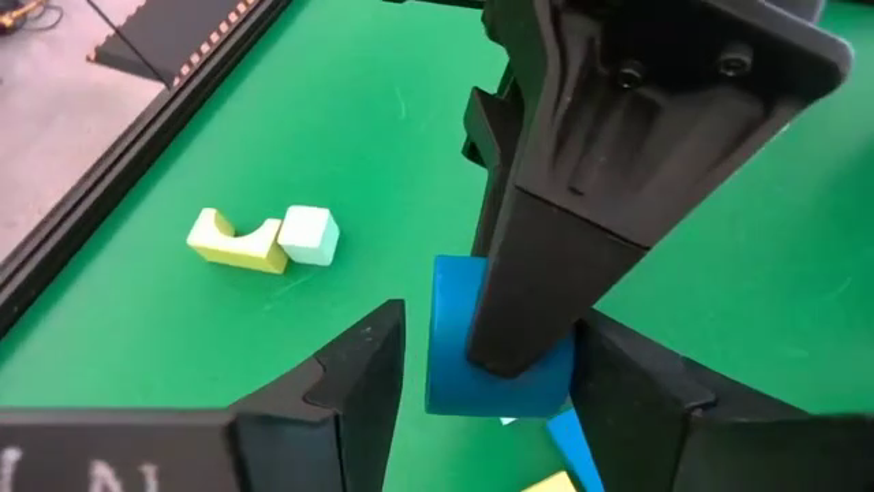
What depth would a depth sensor at the camera report for the mint cube at pixel (310, 234), in centimeters?
The depth is 29 cm.
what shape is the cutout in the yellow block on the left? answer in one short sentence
it's a rounded, half-circle cutout.
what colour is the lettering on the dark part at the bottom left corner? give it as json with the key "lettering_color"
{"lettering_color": "white"}
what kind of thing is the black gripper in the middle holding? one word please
block
What is the projected distance from the fingertips to the yellow arch block at pixel (235, 239) along the approach direction, in centimeters?
The yellow arch block at pixel (235, 239) is 18 cm ahead.
